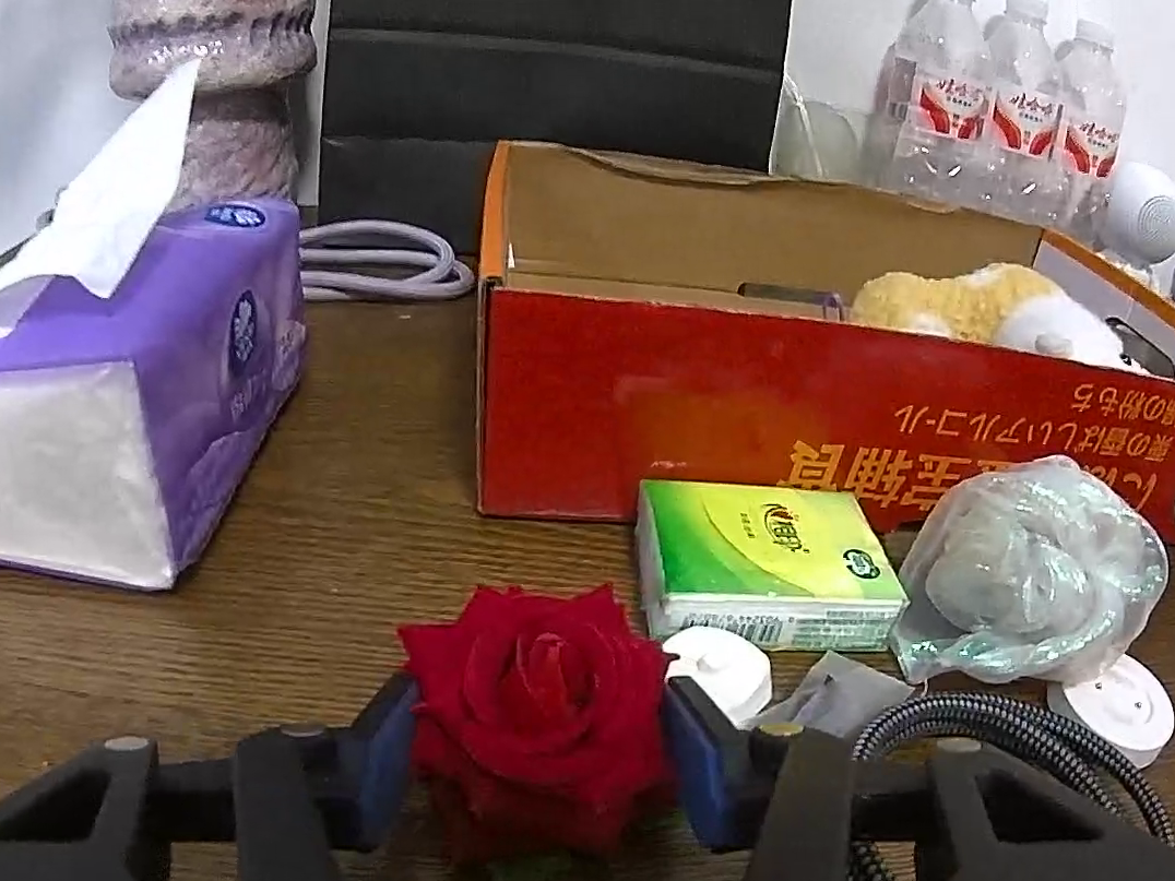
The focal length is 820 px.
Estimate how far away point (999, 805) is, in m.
0.081
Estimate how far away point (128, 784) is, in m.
0.080
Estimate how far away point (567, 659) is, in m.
0.142
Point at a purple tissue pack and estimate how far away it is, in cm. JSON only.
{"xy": [91, 444], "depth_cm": 17.2}
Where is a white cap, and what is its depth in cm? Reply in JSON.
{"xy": [722, 661], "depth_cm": 18.5}
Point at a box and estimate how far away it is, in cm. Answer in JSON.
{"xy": [782, 568], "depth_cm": 19.9}
